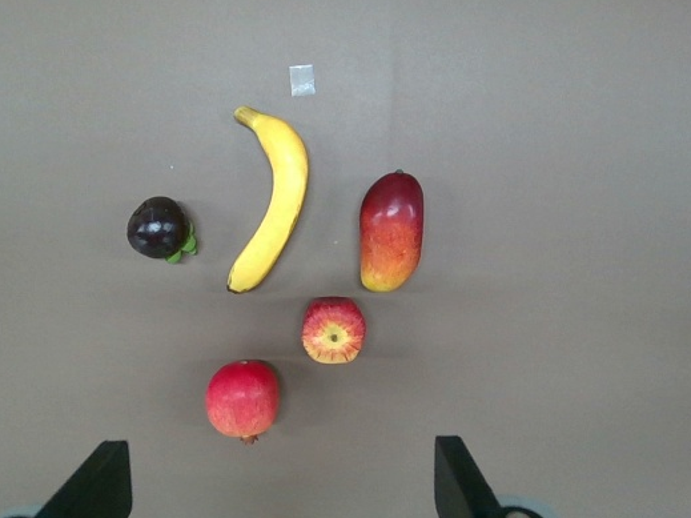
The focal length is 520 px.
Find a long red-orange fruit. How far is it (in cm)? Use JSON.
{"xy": [392, 205], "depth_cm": 48.9}
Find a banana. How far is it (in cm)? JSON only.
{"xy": [282, 145], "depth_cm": 50.8}
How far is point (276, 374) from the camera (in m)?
0.58
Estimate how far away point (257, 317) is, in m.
0.57
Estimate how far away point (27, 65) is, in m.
0.53
